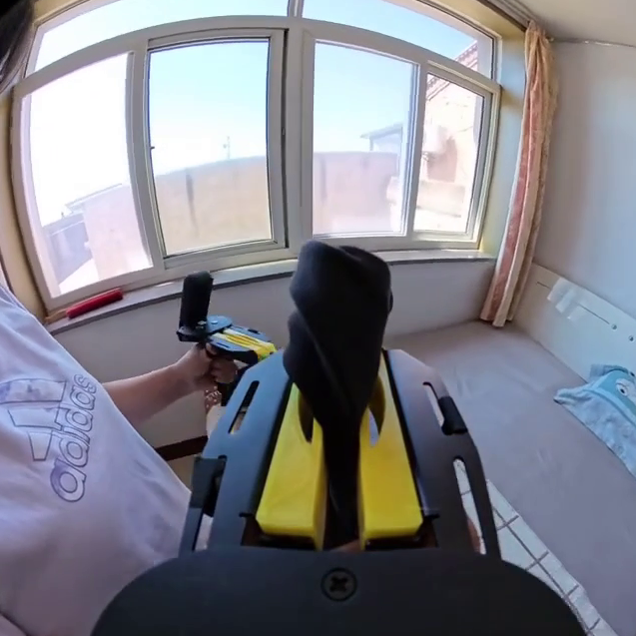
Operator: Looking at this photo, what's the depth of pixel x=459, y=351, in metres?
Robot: 1.676
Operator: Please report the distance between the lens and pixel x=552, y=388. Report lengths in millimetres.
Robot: 1319
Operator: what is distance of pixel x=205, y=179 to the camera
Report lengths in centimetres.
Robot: 134.1
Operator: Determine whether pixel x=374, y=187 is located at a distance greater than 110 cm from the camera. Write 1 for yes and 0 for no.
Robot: 1
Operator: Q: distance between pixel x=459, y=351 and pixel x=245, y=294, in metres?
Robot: 1.365
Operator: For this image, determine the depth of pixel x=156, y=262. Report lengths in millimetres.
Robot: 1355
